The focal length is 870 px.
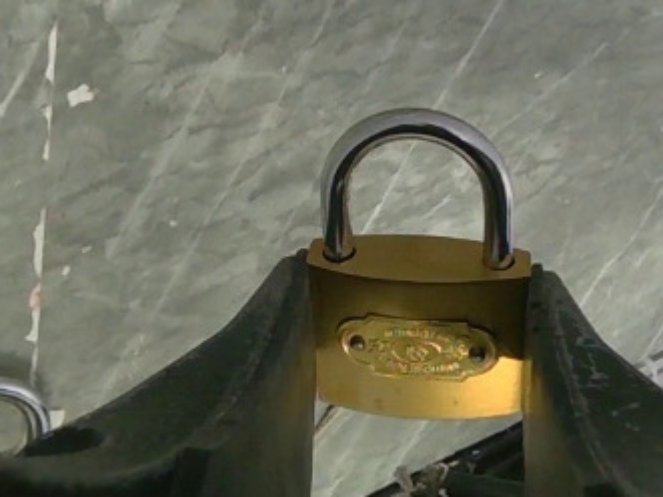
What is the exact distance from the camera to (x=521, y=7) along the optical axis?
0.34 meters

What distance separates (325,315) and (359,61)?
19.6 cm

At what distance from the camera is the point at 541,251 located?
1.507 feet

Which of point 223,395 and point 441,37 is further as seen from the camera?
point 441,37

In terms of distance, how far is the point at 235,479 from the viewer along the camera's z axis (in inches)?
3.27

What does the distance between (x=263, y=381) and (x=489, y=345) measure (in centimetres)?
5.6

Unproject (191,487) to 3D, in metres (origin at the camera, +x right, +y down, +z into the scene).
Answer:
(-0.010, 0.018, 0.071)

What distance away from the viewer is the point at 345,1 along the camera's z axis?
0.29 metres

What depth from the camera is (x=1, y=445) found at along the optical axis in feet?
1.03

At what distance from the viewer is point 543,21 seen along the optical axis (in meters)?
0.35

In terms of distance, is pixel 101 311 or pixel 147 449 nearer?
pixel 147 449

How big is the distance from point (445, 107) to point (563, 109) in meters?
0.08

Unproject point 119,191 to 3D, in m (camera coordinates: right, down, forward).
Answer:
(-0.065, -0.018, 0.284)

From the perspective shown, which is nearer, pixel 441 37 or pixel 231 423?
pixel 231 423

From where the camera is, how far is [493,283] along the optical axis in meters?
0.14

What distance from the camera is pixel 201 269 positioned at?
323mm

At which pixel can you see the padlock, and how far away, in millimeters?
(419, 341), 142 millimeters

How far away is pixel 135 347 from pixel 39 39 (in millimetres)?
125
